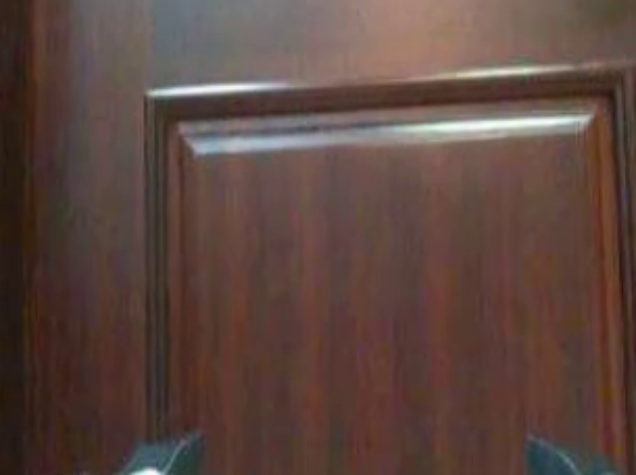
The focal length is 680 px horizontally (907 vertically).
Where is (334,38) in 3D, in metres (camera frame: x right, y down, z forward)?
(0.016, -0.141, 0.638)

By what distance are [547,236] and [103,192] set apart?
1.360ft

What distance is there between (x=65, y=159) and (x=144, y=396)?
7.32 inches

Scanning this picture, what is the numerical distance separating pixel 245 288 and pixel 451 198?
0.20m

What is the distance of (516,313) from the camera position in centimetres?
61.1

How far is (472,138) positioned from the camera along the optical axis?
2.044ft

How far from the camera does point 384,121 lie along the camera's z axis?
0.63 meters

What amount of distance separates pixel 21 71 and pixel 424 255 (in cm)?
39.6

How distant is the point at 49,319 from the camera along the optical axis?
2.105 ft

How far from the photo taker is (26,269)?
2.071 feet

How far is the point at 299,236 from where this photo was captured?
24.87 inches

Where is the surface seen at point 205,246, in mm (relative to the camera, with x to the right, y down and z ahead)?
(-105, 6, 638)

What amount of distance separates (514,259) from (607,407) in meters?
0.13

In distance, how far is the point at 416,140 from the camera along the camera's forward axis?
62.8 cm

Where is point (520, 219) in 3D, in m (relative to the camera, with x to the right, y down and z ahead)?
(0.184, -0.012, 0.615)

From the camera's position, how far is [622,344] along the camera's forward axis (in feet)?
1.97

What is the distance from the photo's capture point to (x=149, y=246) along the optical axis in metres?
0.64

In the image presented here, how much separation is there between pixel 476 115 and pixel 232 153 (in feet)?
0.75
